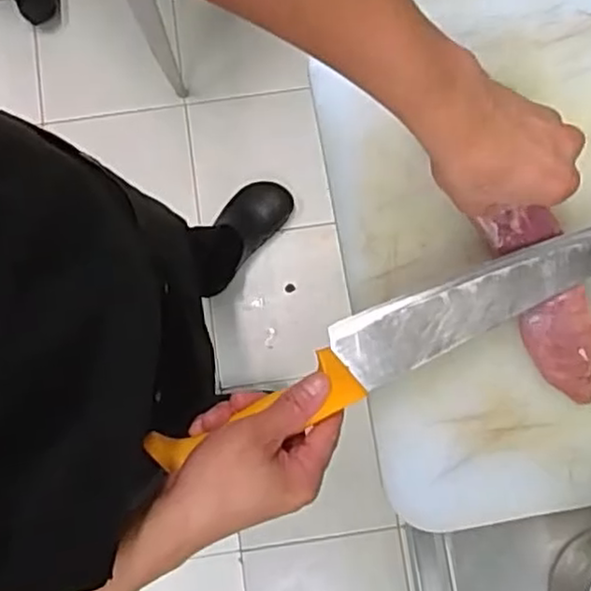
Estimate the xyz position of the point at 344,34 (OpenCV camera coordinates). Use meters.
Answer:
(0.023, -0.122, 0.322)

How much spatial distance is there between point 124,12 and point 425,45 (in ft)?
4.22

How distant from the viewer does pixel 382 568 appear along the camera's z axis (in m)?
1.26

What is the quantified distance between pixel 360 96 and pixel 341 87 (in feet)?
0.05

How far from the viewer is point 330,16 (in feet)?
1.03

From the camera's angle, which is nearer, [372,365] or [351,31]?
[351,31]

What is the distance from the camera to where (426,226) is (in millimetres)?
505

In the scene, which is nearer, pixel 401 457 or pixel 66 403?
pixel 66 403

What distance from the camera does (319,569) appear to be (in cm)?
127.1

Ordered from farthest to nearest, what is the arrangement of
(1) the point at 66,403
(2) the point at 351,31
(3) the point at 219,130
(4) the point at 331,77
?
(3) the point at 219,130
(4) the point at 331,77
(1) the point at 66,403
(2) the point at 351,31

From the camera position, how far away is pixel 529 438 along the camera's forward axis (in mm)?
476

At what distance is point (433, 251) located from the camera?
503 mm

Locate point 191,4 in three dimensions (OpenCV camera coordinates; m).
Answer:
(-0.216, -0.610, 1.450)

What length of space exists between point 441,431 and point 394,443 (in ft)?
0.11

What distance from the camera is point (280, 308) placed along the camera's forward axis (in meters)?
1.35

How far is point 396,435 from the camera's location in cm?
47.6

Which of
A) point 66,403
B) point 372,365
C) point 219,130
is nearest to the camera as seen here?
point 66,403

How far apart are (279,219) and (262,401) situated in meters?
0.92

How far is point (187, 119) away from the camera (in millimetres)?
1419

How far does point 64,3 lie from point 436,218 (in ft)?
4.09

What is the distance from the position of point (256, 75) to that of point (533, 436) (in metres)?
1.12

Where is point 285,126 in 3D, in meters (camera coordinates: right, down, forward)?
(-0.018, -0.340, 1.393)
